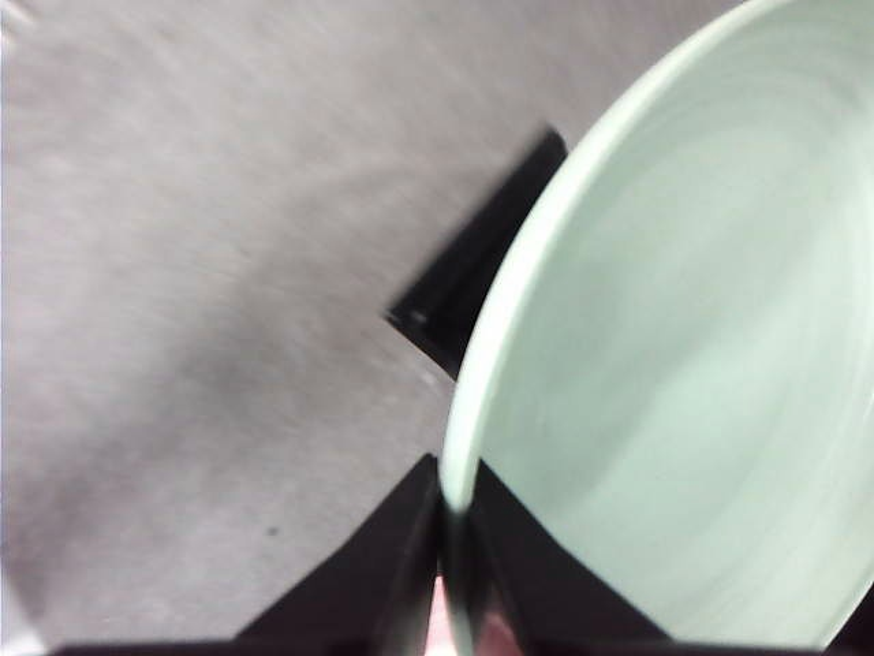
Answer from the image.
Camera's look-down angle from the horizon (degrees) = 67
